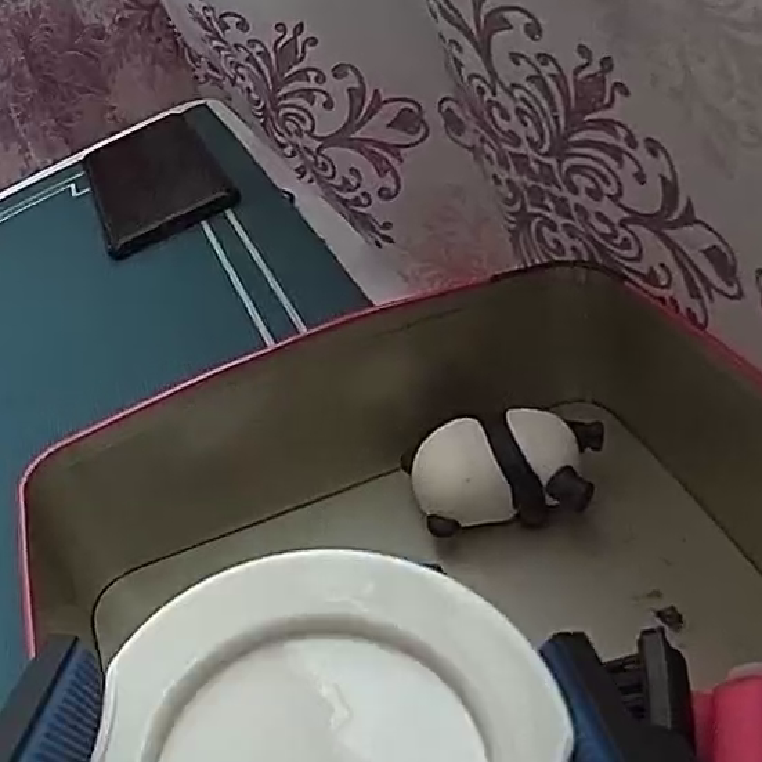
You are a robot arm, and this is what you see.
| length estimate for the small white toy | 5 cm |
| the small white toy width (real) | 3 cm |
